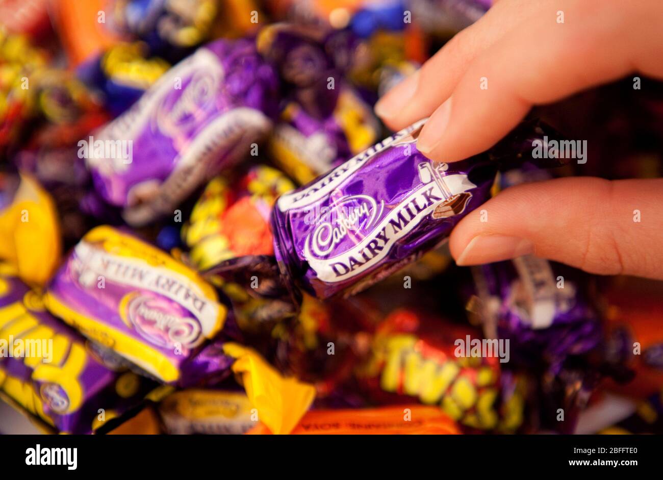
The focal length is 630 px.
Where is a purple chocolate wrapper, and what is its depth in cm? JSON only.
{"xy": [381, 211], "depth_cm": 11.1}
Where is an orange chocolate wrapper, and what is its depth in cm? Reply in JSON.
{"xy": [373, 421], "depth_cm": 14.0}
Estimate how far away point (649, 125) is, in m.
0.170
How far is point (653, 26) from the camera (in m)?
0.087
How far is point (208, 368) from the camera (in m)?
0.126
